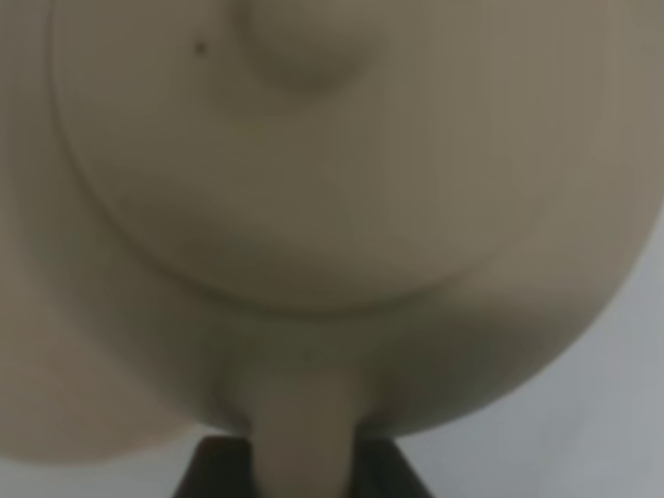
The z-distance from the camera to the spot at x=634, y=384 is 0.25 m.
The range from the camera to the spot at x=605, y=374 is 0.25 m.
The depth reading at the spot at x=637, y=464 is 0.26 m.
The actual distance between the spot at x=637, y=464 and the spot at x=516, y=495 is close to 0.03 m.
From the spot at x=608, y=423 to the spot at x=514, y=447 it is 0.02 m.
